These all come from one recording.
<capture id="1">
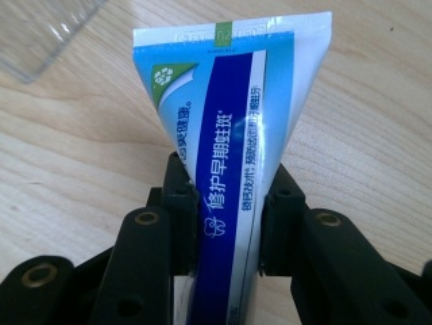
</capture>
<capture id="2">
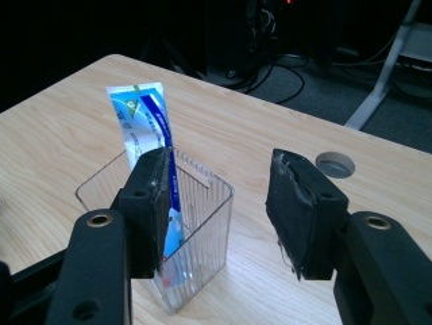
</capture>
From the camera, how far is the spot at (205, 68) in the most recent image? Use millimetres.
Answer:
1581 mm
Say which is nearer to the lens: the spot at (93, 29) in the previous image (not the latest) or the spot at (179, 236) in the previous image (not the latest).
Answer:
The spot at (179, 236) in the previous image (not the latest)
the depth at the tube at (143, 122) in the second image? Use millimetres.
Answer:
242 mm
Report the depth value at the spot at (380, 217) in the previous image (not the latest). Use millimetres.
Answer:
158 mm
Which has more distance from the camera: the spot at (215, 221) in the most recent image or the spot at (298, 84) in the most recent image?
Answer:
The spot at (298, 84) in the most recent image
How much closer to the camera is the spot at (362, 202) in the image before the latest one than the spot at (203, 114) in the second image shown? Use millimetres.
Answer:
333 mm
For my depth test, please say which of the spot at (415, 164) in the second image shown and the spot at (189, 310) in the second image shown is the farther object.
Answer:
The spot at (415, 164) in the second image shown
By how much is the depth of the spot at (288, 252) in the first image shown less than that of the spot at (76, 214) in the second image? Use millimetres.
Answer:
273 mm
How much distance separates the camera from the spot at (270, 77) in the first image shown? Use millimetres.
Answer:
80 mm
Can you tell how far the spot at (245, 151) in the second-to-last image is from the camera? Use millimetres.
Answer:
80 mm
